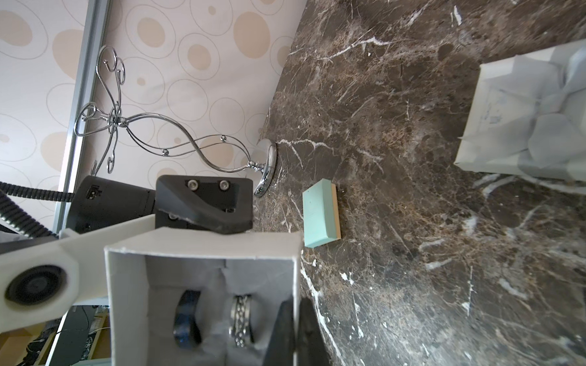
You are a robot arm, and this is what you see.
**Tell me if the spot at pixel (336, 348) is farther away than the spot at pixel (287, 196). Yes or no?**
no

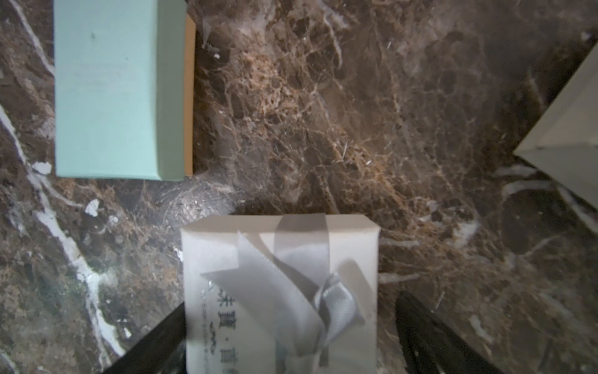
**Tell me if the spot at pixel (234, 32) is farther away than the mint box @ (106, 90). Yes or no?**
yes

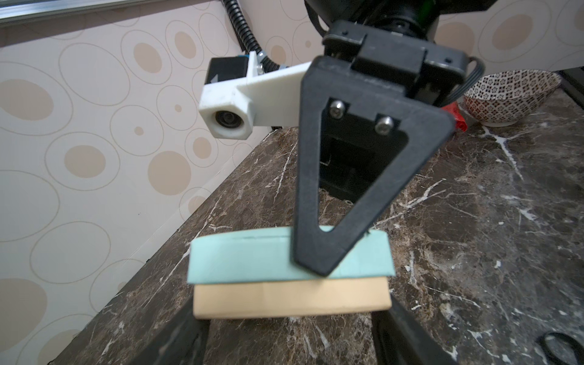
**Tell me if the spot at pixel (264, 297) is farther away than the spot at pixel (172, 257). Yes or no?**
no

